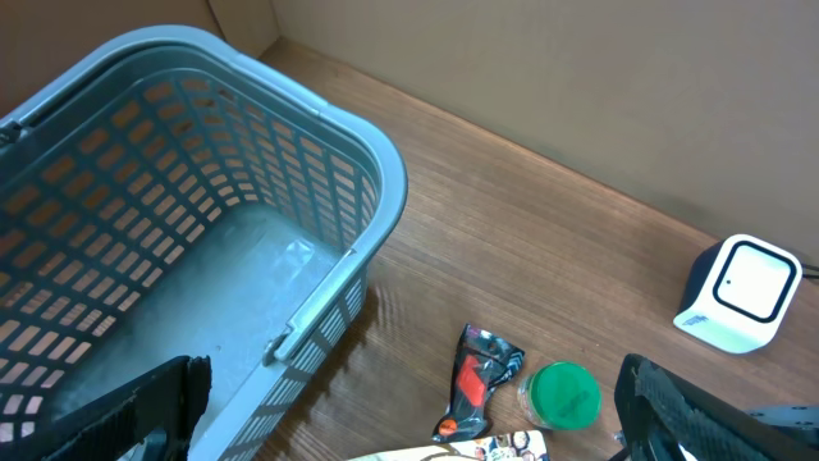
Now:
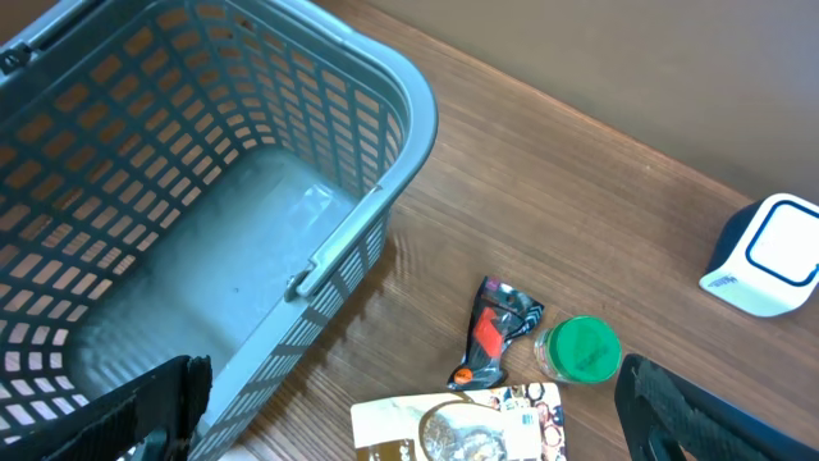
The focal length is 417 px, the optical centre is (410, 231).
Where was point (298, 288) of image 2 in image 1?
[276, 353]
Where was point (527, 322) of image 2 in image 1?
[509, 368]
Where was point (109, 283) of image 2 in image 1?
[88, 346]
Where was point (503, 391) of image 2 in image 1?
[488, 441]
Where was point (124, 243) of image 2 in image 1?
[105, 304]
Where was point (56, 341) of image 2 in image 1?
[30, 409]
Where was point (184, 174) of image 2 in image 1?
[168, 234]
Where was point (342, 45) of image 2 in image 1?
[318, 116]
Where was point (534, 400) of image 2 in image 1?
[519, 449]
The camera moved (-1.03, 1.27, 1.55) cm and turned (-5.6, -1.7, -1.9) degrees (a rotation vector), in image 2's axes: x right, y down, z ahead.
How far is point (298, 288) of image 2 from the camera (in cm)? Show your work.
In image 1: (276, 353)
Lens distortion: small
Corrected for the turn = (276, 353) rotated by (5.6, 1.7, 1.9) degrees = (289, 305)
Shift in y = 305 − 288 = 17 px
Pixels from centre = 305 − 231 = 74 px
Depth = (focal length × move down − pixels from centre × move ahead) ÷ shift = (417 × 1.27 − 74 × 1.55) ÷ 17 = (529.59 − 114.7) ÷ 17 = 414.89 ÷ 17 = 24.4 cm
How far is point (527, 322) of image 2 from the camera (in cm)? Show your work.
In image 1: (509, 368)
Lens distortion: small
Corrected for the turn = (509, 368) rotated by (5.6, 1.7, 1.9) degrees = (515, 328)
Shift in x = 515 − 527 = -12 px
Pixels from centre = 515 − 410 = 105 px
Depth = (focal length × move right − pixels from centre × move ahead) ÷ shift = (417 × (-1.03) − 105 × 1.55) ÷ (-12) = (-429.51 − 162.75) ÷ (-12) = -592.26 ÷ (-12) = 49.4 cm
